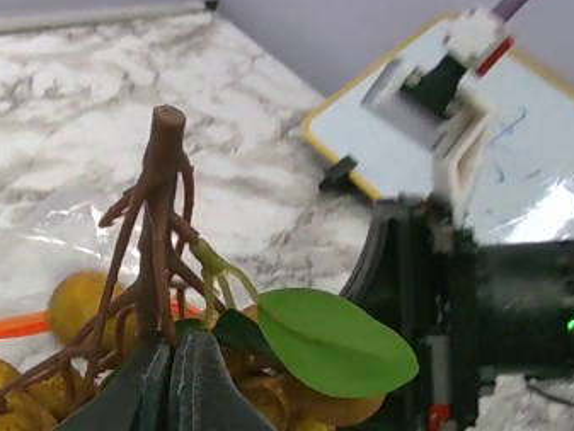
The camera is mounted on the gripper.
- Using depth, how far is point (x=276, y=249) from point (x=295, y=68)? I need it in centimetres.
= 38.7
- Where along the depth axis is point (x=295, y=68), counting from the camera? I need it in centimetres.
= 87.9
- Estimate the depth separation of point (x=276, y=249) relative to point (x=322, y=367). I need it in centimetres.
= 40.8
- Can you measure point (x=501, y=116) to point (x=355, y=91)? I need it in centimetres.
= 13.9
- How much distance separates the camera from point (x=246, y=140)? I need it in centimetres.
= 66.8
